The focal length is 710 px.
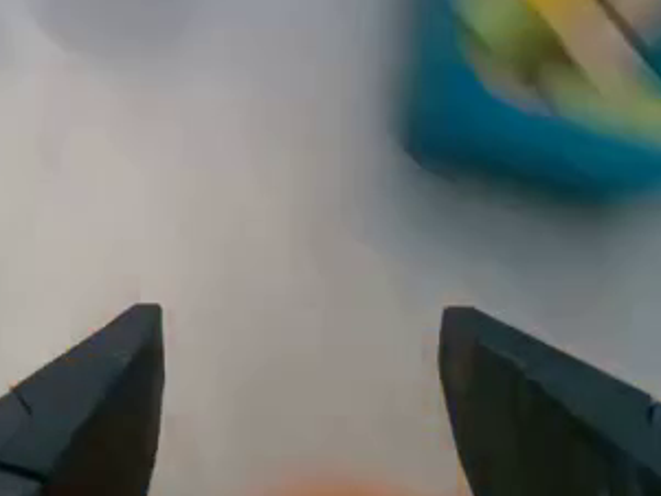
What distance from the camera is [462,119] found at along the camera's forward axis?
262 mm

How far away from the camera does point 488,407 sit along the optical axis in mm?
92

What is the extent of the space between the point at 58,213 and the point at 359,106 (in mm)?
129

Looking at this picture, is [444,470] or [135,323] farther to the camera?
[444,470]

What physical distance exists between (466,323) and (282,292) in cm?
16.5

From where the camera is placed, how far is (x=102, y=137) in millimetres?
255

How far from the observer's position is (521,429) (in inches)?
3.33

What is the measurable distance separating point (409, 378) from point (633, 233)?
0.405 feet

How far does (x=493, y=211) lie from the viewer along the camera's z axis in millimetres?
302

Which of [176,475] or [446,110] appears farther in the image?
[446,110]

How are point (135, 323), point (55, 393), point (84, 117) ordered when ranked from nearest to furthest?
point (55, 393)
point (135, 323)
point (84, 117)

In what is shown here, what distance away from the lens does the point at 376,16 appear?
312mm

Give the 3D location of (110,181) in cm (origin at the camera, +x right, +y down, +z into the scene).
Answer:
(-8.1, -2.5, 25.2)

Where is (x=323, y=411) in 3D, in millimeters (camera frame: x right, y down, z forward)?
(-3, 57, 254)

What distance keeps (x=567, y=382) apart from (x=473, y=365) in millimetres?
15

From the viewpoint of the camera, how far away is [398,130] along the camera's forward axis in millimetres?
297

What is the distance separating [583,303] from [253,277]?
0.442ft

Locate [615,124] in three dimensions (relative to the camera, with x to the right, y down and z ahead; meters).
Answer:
(0.108, -0.048, 0.292)

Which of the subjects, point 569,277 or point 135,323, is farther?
point 569,277

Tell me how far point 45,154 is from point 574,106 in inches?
7.93

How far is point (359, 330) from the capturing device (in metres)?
0.267

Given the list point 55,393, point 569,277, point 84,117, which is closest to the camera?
point 55,393

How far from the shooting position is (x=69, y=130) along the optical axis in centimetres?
25.2
